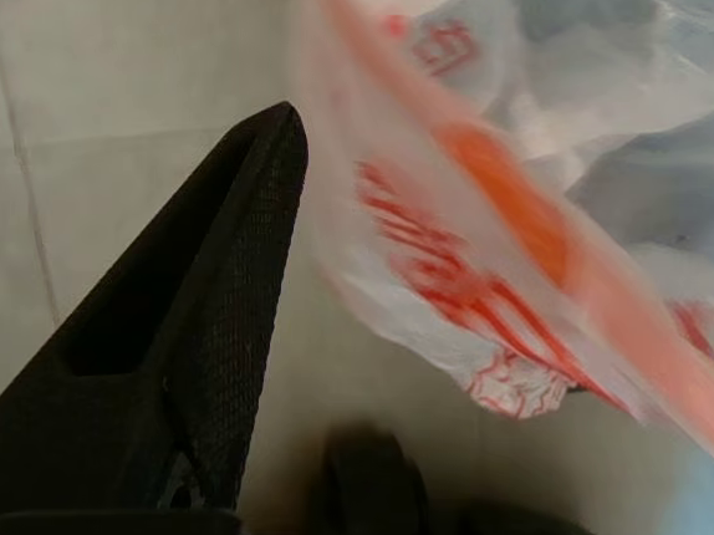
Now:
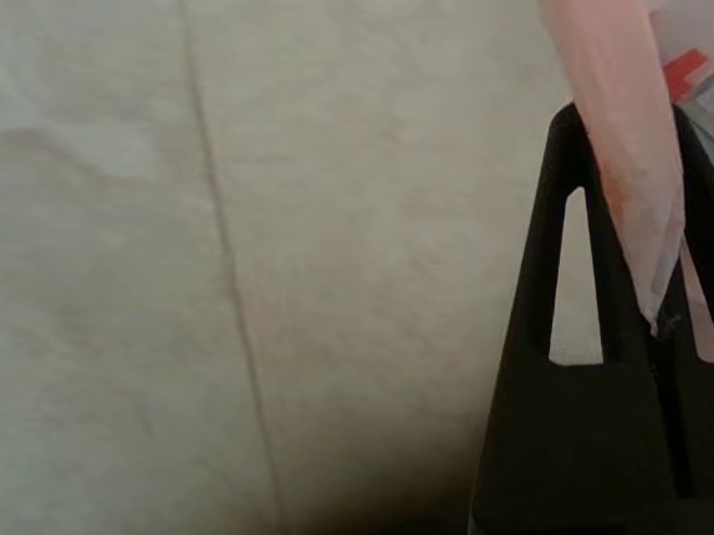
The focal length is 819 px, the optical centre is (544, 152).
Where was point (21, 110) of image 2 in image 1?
out of view
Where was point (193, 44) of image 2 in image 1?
[35, 199]
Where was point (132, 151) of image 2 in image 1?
out of view
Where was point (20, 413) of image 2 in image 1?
out of view
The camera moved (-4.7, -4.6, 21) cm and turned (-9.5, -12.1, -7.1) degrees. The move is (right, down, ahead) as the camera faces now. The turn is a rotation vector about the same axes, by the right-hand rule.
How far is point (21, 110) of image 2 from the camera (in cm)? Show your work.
Same point in image 1: out of view, so can't triangulate
Depth by eye ≈ 39.2 cm
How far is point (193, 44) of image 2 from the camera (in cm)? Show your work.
Same point in image 1: (35, 199)
Lens distortion: small
Without the rotation = (35, 199) rotated by (9.5, 12.1, 7.1) degrees = (252, 17)
Parallax in x = 252 − 193 = 59 px
Pixels from centre = 252 − 544 = -292 px
Depth = (focal length × move right − pixels from centre × move ahead) ÷ parallax = (819 × (-4.7) − (-292) × 21) ÷ 59 = (-3849.3 − (-6132)) ÷ 59 = 2282.7 ÷ 59 = 38.7 cm
